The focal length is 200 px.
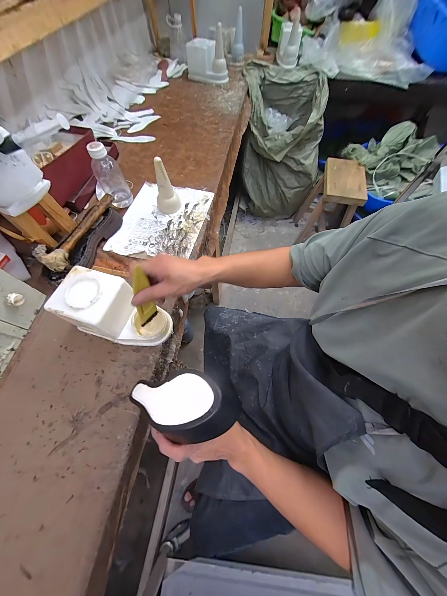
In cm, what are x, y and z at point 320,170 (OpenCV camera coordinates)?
(66.7, -87.6, 140.8)

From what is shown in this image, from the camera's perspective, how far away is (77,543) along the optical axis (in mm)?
306

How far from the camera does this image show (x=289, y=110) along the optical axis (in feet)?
3.649

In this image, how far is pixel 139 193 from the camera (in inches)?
25.18

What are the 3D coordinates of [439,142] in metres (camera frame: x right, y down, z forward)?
(1.135, -0.818, 1.078)

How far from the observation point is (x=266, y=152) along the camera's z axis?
117.9 cm

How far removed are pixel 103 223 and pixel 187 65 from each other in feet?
3.652

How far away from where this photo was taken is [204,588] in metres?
0.623

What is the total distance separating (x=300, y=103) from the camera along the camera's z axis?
3.501 feet

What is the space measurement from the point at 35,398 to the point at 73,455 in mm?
135

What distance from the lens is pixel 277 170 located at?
1186mm

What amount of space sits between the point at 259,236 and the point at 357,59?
93.3cm

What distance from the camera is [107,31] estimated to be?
2.931 feet

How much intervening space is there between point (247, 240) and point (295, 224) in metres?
0.388

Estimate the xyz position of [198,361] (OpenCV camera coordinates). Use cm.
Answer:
(-13.1, 33.6, 108.8)

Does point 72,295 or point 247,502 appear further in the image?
point 247,502

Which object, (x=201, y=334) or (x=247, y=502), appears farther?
(x=201, y=334)

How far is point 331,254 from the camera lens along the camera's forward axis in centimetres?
32.6

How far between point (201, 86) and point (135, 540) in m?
1.949

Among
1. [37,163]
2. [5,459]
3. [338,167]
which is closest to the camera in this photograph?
[5,459]

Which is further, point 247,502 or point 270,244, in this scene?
point 270,244

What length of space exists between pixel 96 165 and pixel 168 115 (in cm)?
57.1

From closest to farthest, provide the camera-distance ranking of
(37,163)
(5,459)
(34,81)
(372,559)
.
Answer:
(372,559)
(5,459)
(37,163)
(34,81)
